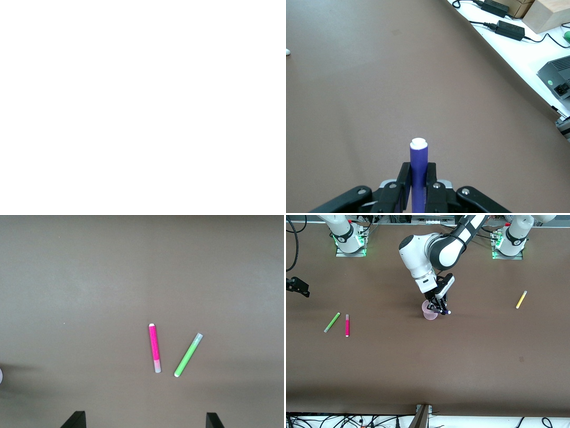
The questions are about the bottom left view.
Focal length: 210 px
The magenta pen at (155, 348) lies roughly 38 centimeters from the fingertips.
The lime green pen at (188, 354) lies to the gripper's right.
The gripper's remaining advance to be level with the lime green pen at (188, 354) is 38 centimeters.
